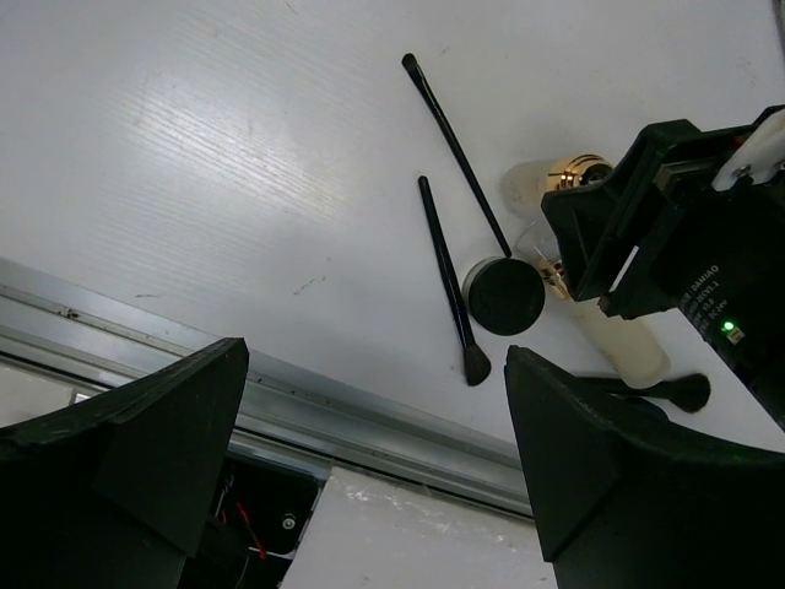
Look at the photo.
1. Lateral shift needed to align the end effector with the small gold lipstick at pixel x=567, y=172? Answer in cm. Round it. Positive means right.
11
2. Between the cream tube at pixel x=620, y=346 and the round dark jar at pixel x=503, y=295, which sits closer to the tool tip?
round dark jar
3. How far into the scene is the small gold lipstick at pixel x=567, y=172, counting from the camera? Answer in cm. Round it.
30
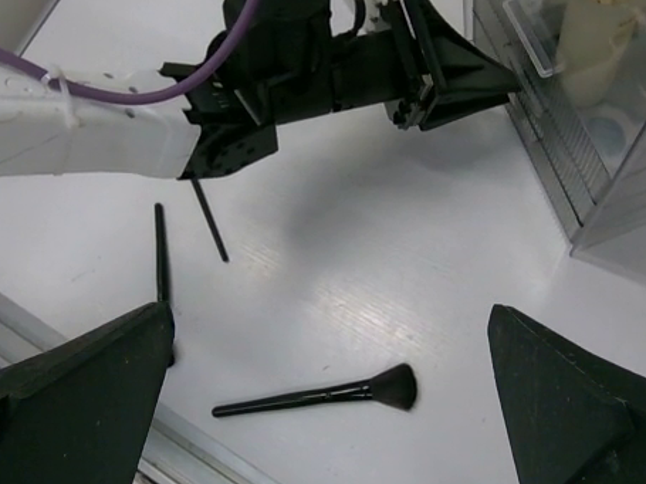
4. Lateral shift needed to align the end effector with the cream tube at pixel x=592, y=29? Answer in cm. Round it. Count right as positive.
15
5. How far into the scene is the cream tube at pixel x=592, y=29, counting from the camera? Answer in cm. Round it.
34
